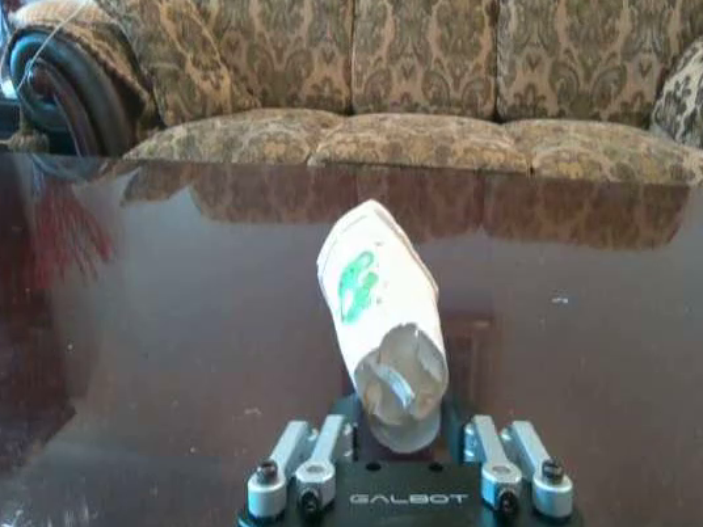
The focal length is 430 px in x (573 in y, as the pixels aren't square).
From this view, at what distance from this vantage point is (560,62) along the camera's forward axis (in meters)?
1.415

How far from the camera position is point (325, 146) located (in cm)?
111.1

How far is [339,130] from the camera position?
1241mm

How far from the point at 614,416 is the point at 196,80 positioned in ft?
4.411

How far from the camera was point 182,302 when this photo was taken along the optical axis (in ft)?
1.216

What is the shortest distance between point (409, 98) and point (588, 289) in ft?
4.055

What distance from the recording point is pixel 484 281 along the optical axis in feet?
1.289

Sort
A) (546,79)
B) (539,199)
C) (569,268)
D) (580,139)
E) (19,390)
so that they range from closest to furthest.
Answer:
(19,390), (569,268), (539,199), (580,139), (546,79)

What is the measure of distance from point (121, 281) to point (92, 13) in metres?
1.120

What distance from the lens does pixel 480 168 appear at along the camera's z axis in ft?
3.255

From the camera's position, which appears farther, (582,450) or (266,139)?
(266,139)

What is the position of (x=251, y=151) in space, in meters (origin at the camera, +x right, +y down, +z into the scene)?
(-0.256, -0.215, 1.110)

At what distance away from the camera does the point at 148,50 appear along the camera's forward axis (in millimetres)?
1267

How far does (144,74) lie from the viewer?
1.271 m

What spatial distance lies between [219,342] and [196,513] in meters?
0.126

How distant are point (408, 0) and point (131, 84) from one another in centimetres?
92.2

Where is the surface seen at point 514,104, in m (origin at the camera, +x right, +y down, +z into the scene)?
(0.569, -0.416, 1.463)

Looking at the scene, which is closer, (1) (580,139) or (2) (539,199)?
(2) (539,199)

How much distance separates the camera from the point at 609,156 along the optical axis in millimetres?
1007

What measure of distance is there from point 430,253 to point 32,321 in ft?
1.165

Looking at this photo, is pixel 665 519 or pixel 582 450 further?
pixel 582 450

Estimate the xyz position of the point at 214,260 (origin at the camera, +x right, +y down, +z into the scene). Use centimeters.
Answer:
(-13.7, -0.2, 43.5)

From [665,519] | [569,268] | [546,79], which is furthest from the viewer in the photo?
[546,79]
